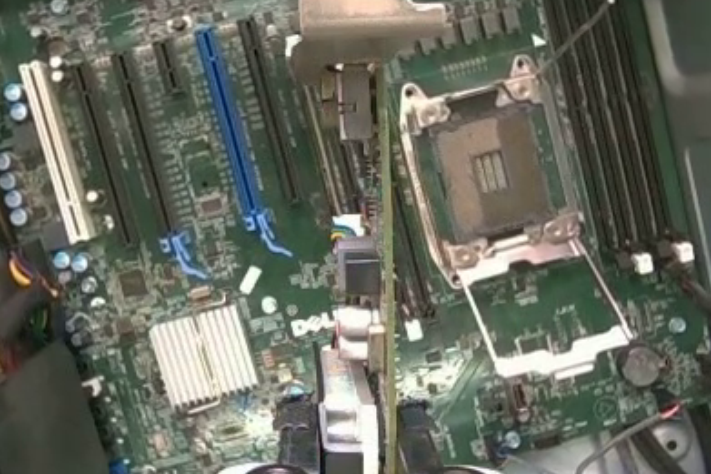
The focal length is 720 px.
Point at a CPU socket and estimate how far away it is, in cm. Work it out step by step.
Location: (484, 155)
Edges: (467, 89), (511, 265)
Span in pixels = √((511 - 467)² + (265 - 89)²) = 181 px
Actual span ≈ 8.7 cm
Depth = focal length · actual span / span in pixels = 720 · 8.7 / 181 = 34.6 cm
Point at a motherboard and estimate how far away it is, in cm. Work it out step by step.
Location: (190, 193)
Edges: (57, 276), (657, 87)
Span in pixels = √((657 - 57)² + (276 - 87)²) = 629 px
Actual span ≈ 30.4 cm
Depth = focal length · actual span / span in pixels = 720 · 30.4 / 629 = 34.8 cm
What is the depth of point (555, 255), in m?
0.343
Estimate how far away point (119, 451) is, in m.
0.355
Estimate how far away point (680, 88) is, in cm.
33.8
